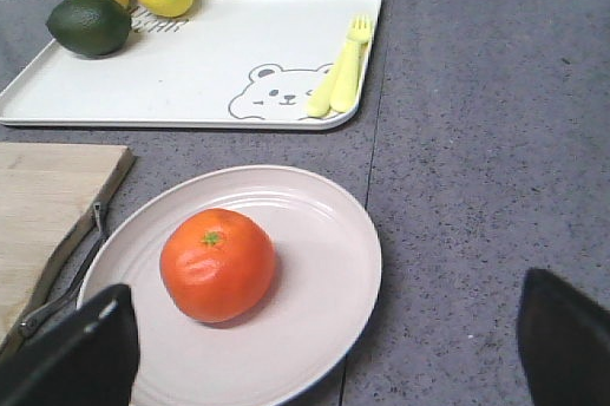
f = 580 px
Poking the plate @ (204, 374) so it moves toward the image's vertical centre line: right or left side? left
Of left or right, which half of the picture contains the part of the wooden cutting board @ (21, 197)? left
